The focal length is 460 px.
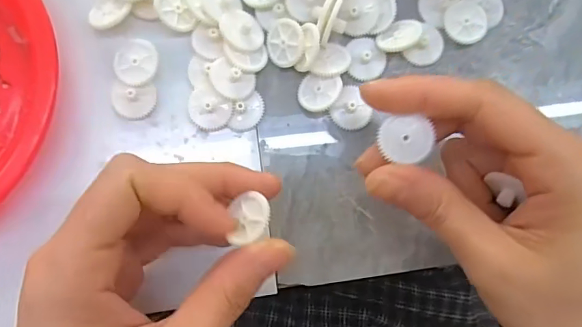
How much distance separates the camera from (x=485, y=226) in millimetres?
171

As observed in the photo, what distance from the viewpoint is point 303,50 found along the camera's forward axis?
214 millimetres

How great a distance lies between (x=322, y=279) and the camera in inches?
8.66

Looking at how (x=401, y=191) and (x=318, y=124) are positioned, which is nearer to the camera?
(x=401, y=191)

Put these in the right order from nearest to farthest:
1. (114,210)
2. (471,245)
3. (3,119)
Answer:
(114,210) → (471,245) → (3,119)

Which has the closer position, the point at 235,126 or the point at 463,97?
the point at 463,97

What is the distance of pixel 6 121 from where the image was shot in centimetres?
21.4

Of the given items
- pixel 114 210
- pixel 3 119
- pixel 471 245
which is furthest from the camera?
pixel 3 119

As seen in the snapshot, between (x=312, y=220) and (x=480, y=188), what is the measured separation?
0.253 ft

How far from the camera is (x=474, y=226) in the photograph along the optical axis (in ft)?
0.562

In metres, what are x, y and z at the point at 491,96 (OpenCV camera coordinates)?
(0.072, -0.024, 0.164)

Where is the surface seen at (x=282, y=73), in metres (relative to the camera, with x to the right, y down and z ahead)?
(-0.004, -0.044, 0.225)

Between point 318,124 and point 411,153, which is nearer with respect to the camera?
point 411,153

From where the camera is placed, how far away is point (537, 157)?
15.9 centimetres

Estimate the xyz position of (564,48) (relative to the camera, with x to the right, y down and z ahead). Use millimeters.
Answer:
(141, -59, 235)

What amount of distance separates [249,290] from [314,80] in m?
0.104

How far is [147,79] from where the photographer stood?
8.47 inches

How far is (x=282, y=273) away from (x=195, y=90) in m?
0.096

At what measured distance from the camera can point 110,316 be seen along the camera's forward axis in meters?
0.151

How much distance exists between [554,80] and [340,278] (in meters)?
0.149

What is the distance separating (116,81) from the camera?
217mm

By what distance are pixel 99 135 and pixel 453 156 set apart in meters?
0.163

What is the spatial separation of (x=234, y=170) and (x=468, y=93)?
9.3 centimetres
